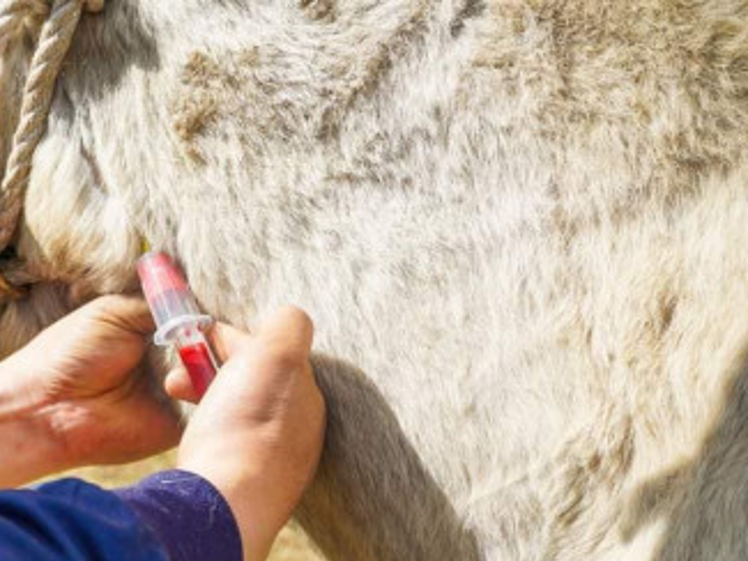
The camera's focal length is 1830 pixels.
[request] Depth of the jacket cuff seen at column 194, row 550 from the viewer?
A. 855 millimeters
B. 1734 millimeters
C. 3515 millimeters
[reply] A. 855 millimeters
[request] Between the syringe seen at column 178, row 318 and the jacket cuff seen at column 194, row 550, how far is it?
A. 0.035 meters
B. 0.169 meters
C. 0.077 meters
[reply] B. 0.169 meters
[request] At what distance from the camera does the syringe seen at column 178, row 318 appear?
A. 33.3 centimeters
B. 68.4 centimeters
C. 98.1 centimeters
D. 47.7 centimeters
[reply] C. 98.1 centimeters
